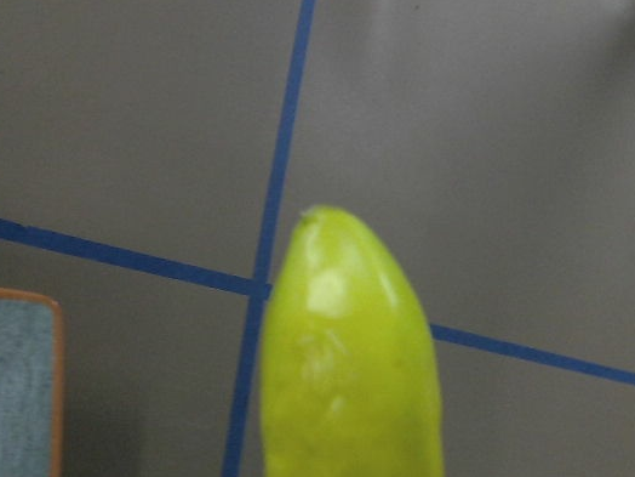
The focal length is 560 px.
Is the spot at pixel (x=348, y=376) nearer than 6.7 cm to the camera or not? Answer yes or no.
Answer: No.
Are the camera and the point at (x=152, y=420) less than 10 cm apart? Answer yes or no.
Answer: No.
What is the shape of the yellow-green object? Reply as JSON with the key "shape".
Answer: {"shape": "elongated with a tapered, rounded tip"}
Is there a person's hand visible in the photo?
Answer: No, there is no hand in view.
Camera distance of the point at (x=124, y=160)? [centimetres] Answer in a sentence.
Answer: I'd estimate 31.9 cm.
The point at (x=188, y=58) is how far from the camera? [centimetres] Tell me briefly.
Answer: Maybe 34.6 cm.
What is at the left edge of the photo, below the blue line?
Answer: A grey item with an orange-brown border
